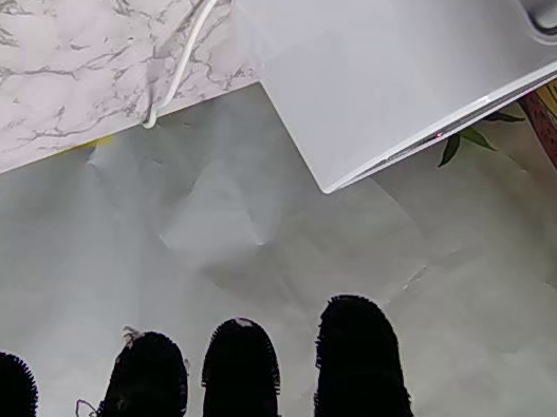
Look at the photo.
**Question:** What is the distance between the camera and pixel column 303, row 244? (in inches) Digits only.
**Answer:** 39.7

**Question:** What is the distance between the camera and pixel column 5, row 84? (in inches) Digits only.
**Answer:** 15.5

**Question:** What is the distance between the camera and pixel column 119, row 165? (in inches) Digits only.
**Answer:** 37.0

